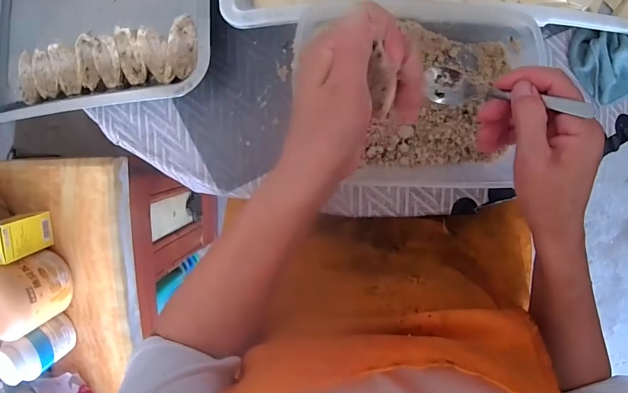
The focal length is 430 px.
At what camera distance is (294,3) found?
35.7 centimetres

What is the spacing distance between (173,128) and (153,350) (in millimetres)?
220

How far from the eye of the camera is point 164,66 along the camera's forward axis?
1.256ft

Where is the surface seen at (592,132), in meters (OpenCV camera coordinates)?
(0.174, -0.042, 0.225)

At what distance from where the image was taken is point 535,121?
0.784 feet

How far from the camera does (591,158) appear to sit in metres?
0.231

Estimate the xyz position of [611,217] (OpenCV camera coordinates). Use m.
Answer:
(0.872, 0.052, 1.033)

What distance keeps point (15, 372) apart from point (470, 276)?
2.012ft

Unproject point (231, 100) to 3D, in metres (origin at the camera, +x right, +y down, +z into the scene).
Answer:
(-0.080, -0.094, 0.405)

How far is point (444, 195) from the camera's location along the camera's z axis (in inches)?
16.04

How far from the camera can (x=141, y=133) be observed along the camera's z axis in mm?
418

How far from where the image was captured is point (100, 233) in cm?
58.7

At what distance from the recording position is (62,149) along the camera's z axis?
116.6cm

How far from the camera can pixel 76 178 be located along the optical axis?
576mm
